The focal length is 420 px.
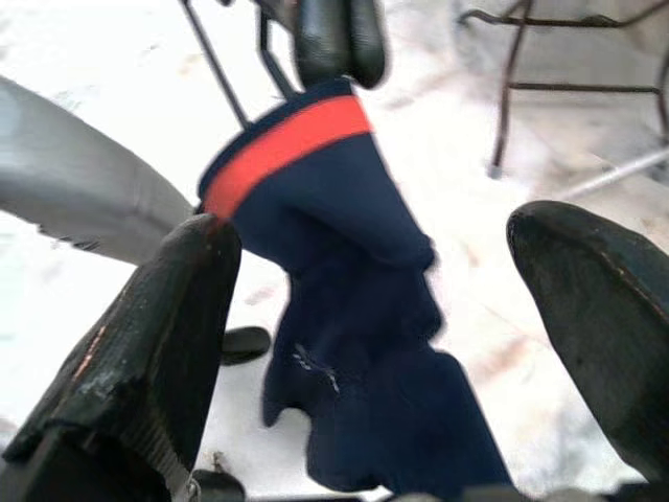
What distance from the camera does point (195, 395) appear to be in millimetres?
73

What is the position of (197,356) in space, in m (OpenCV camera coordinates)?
(-0.023, 0.018, 0.072)

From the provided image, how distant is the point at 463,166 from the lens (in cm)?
95.7

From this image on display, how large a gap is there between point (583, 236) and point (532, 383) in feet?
2.683

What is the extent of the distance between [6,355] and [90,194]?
2.358 feet

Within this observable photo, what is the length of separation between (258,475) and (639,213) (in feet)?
3.029

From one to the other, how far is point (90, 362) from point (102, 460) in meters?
0.015

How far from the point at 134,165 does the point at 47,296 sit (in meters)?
0.661

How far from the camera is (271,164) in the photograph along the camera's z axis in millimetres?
148

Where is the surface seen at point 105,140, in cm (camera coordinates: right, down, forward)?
(-17.7, -8.2, 32.3)

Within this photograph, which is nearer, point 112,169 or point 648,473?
point 648,473

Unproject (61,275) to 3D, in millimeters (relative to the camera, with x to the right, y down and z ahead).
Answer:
(-549, 55, 844)

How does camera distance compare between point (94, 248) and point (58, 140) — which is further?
point (94, 248)

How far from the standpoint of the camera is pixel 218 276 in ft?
0.270

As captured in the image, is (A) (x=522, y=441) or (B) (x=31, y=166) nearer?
(B) (x=31, y=166)

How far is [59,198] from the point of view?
28.7 cm

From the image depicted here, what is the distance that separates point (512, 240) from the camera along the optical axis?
102mm

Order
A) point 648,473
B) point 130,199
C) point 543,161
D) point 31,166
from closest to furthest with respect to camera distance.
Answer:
point 648,473
point 31,166
point 130,199
point 543,161

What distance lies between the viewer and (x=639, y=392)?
64 mm

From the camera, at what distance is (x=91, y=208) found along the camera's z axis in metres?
0.306

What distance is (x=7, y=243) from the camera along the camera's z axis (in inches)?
33.61

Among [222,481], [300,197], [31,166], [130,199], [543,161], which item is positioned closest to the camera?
[300,197]

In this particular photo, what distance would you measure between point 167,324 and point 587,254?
70 mm
